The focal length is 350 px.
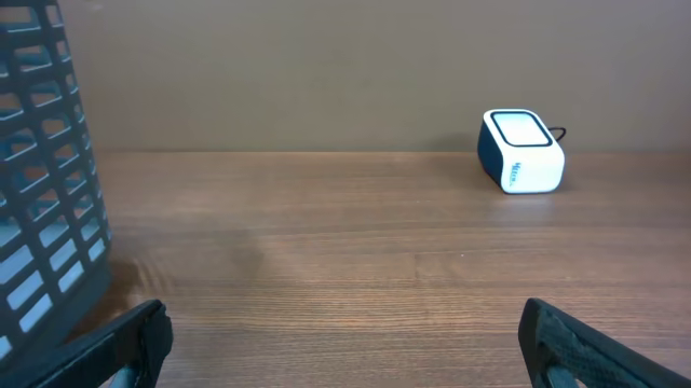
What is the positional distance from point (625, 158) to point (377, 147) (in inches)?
17.17

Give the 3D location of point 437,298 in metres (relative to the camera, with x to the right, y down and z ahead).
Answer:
(0.086, 0.097, 0.328)

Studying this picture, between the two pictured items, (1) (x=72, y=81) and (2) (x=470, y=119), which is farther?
(2) (x=470, y=119)

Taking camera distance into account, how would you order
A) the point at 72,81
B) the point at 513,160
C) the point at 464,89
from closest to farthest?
the point at 72,81 < the point at 513,160 < the point at 464,89

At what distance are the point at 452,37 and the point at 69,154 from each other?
521 millimetres

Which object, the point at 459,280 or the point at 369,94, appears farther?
the point at 369,94

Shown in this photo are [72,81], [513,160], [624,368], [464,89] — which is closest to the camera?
[624,368]

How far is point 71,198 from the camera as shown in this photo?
27.4 cm

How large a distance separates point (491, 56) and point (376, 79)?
0.189 metres

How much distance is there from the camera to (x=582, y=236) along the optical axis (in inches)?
16.21

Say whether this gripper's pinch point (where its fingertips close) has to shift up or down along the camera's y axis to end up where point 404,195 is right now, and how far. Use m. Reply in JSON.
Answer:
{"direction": "up", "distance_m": 0.033}

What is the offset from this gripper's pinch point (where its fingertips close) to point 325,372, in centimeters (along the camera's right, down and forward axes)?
(-1.5, 10.0, 16.8)

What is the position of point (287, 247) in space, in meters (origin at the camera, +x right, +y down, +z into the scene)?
(-0.065, 0.058, 0.391)

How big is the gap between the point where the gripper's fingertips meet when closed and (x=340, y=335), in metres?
0.213

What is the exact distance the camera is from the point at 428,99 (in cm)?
59.8

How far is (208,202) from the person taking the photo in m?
0.472

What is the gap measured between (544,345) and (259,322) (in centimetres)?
26.1

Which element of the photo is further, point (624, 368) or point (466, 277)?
point (466, 277)

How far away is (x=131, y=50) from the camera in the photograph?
541 millimetres

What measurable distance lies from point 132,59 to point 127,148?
0.159 metres

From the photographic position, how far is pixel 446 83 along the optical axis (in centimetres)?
58.5

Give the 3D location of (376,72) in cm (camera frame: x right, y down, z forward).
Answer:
(4.9, -20.1, 57.4)

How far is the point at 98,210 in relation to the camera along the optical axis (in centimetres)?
30.9

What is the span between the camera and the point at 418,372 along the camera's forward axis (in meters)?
0.264

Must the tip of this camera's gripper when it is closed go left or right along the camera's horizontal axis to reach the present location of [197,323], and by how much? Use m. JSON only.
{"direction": "left", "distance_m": 0.128}

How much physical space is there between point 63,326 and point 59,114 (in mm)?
163

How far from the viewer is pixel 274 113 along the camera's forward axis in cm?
60.2
